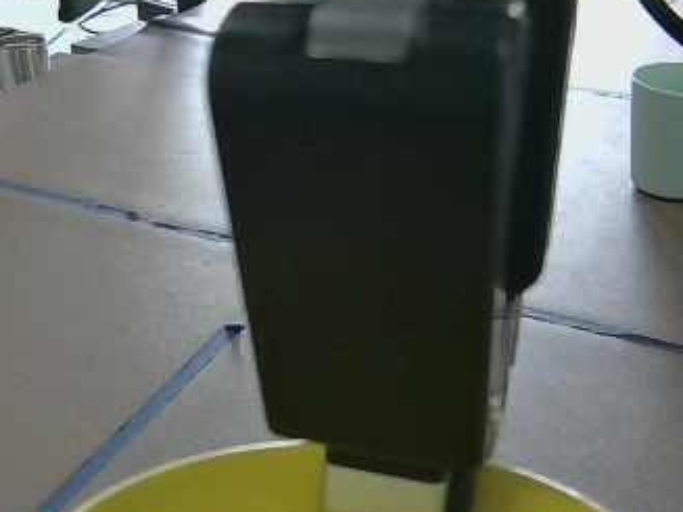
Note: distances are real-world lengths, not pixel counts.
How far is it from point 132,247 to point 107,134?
0.677 feet

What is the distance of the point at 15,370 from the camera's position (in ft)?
1.699

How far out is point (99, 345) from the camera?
0.538 metres

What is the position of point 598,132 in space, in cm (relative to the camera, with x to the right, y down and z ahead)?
(21.4, -10.3, 81.8)

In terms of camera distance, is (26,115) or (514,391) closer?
(514,391)

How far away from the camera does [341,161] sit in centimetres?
12.0

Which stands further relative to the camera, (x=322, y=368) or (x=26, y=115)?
(x=26, y=115)

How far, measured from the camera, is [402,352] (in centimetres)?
13.7

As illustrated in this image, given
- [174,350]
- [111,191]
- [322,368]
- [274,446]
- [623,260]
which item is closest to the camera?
[322,368]

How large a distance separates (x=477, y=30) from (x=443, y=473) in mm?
71

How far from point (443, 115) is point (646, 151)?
621 mm

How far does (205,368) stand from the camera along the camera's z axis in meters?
0.519

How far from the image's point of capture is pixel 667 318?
56.7cm

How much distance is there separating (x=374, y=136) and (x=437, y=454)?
5.4cm

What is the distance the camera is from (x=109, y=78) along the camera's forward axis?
0.942 meters

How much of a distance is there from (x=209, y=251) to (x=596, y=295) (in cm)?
24.3

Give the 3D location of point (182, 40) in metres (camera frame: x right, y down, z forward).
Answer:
(-0.174, -0.236, 1.049)

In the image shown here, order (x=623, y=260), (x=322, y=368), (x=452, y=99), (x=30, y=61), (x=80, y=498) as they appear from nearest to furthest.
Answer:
(x=452, y=99) → (x=322, y=368) → (x=80, y=498) → (x=623, y=260) → (x=30, y=61)

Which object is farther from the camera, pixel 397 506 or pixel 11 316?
pixel 11 316

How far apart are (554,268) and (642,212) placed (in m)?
0.112

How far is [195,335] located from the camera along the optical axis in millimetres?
547

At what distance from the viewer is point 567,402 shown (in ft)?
1.636

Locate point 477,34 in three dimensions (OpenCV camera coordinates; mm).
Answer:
(16, -26, 113)
